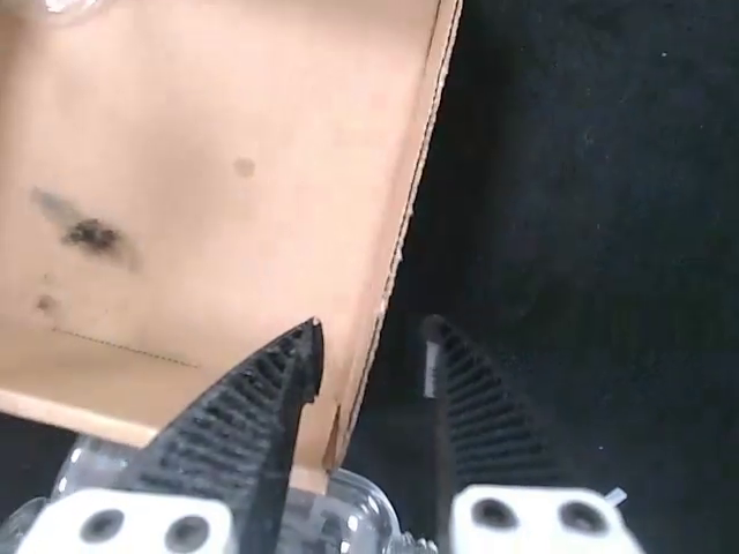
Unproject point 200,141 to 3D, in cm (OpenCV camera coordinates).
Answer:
(-5.2, -4.2, 16.9)

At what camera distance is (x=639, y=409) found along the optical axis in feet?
0.561

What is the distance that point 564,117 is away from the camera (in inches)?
6.69

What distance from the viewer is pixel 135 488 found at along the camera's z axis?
0.082 metres

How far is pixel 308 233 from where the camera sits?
0.550 feet

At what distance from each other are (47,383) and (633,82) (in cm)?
19.0

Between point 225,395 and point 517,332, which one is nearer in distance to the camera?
point 225,395

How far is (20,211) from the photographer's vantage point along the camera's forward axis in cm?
17.2

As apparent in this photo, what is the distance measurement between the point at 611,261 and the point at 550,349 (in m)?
0.035

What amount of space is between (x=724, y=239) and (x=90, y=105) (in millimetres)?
209

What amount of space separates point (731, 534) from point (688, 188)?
11.5 centimetres

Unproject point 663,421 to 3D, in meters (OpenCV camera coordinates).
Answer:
(0.098, 0.049, 0.171)

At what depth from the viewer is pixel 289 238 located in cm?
16.8

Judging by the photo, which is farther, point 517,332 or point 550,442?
point 517,332

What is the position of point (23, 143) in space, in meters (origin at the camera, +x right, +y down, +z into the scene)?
(-0.111, -0.042, 0.172)

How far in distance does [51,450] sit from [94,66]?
12.8 cm

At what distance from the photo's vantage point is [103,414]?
4.64 inches

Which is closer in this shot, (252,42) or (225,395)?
(225,395)

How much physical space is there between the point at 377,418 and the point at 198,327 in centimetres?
6.5

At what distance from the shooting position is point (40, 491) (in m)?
0.177

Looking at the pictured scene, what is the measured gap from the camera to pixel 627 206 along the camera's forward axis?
17.0cm
